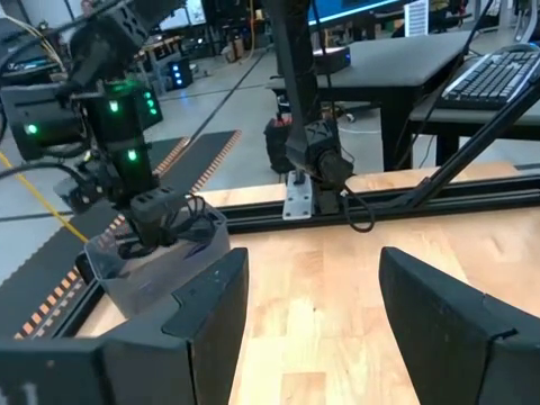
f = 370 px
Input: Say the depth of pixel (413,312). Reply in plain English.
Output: I'd say 83 mm.
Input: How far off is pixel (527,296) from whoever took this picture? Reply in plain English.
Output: Somewhere near 425 mm.
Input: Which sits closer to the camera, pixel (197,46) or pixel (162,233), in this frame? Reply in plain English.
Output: Pixel (162,233) is closer to the camera.
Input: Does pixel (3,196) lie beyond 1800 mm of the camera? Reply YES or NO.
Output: YES
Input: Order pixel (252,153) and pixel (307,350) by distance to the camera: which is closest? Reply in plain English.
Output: Pixel (307,350).
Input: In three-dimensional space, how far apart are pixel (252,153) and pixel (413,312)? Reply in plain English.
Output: The distance is about 3247 mm.
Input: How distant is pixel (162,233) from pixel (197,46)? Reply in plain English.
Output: My estimate is 5641 mm.
